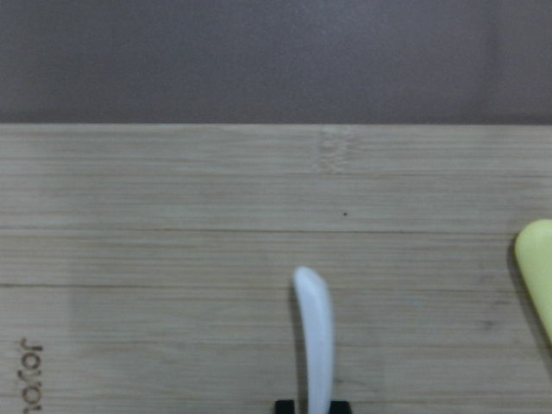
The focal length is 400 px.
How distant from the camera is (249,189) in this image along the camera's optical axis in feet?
0.507

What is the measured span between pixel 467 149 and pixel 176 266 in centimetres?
12.1

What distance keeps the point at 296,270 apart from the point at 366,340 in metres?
0.039

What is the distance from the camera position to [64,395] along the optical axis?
158 millimetres

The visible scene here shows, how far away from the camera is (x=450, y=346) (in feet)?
0.509

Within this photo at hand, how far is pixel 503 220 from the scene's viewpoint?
15.3 centimetres

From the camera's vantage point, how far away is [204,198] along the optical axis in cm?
15.5

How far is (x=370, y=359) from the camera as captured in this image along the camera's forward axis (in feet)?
0.511

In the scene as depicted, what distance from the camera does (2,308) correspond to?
0.157 metres

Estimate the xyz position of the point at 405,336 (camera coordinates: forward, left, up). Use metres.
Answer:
(0.155, -0.050, -0.051)

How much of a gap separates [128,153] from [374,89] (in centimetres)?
10.4

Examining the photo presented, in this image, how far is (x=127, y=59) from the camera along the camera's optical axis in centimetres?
16.8

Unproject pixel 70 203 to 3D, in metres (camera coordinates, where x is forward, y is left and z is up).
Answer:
(0.156, 0.081, 0.001)

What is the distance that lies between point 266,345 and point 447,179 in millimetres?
95

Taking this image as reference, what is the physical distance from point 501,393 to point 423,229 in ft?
0.235

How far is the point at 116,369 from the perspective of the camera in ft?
0.516

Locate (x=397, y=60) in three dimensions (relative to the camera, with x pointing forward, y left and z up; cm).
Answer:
(16.8, -5.0, 6.1)

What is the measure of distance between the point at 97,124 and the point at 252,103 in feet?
0.205
